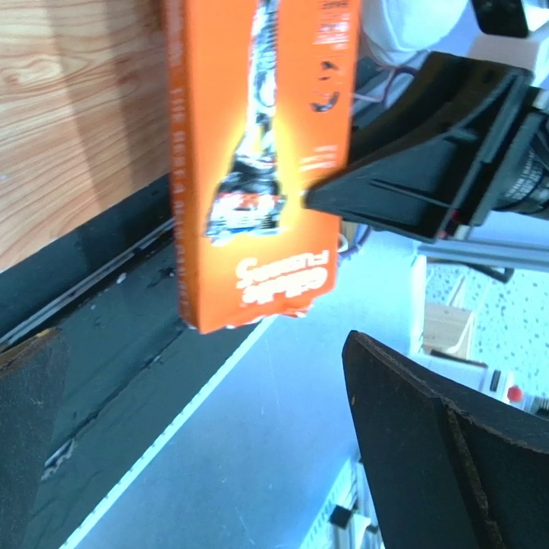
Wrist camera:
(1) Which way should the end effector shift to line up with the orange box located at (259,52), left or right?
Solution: Right
